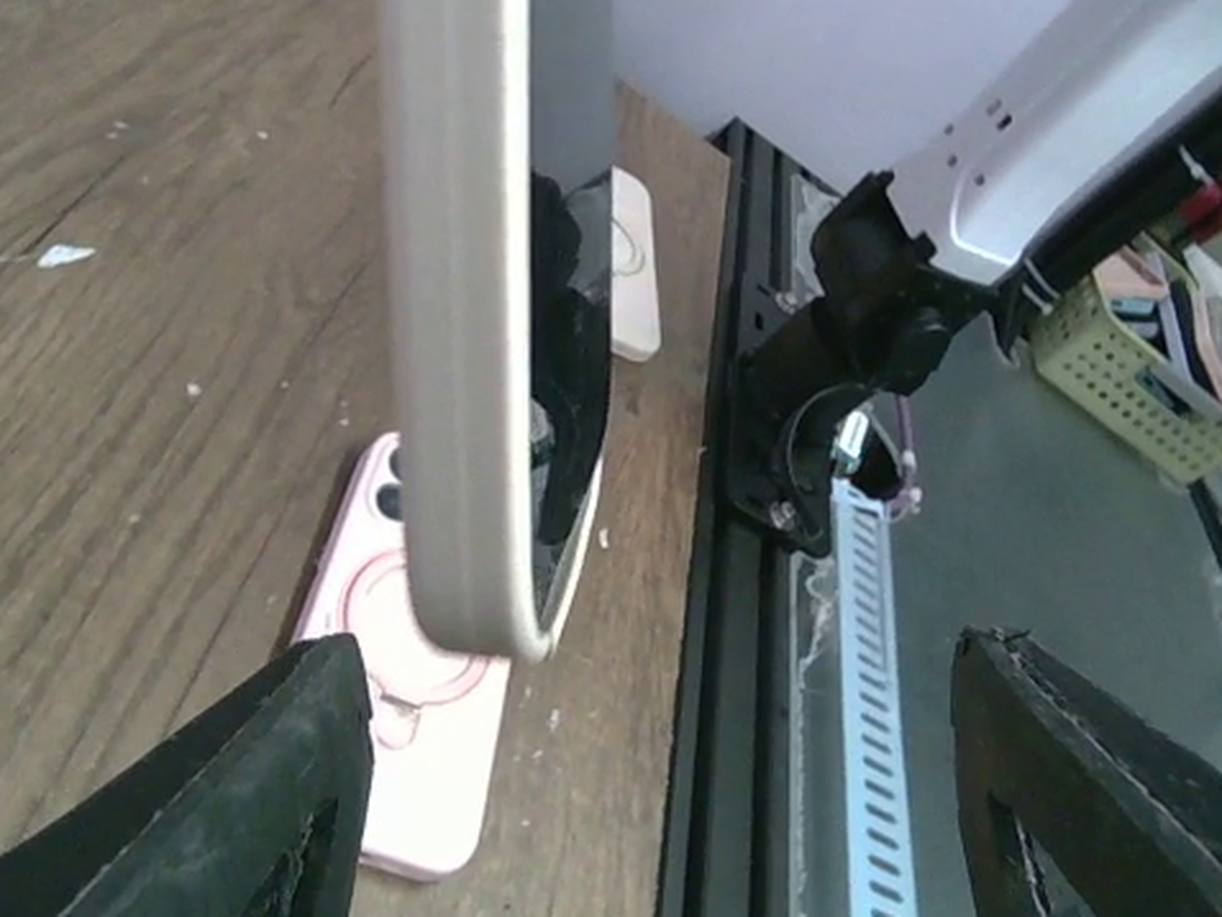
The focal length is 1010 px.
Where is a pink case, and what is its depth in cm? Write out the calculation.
Location: (434, 728)
Opposite edges: (351, 480), (465, 861)
Span in the image = sqrt((465 - 351)**2 + (861 - 480)**2) = 398 px
Actual span ~ 13.6 cm
Depth = focal length * actual span / span in the image = 1010 * 13.6 / 398 = 34.5 cm
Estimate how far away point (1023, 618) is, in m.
0.61
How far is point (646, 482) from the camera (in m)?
0.49
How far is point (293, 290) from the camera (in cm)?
42.7
